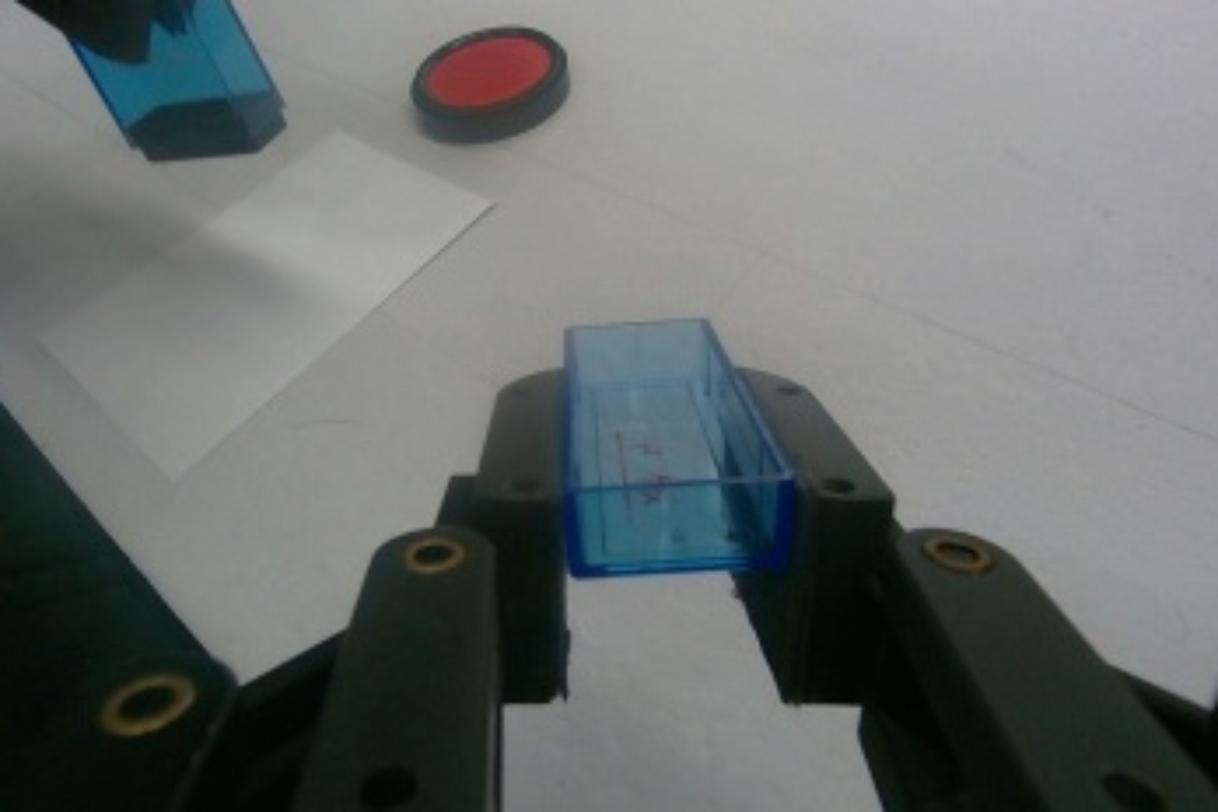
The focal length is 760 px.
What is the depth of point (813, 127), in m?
0.288
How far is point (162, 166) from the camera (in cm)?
34.6
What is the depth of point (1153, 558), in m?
0.175
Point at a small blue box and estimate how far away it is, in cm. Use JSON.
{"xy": [680, 491], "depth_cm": 8.0}
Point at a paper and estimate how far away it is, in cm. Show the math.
Pixel: (201, 334)
Opposite edges: (106, 411), (395, 163)
Span in the image = √((395 − 106)² + (411 − 163)²) = 381 px
Physical span ≈ 14.5 cm
Depth = focal length × physical span / span in the image = 760 × 14.5 / 381 = 28.9 cm
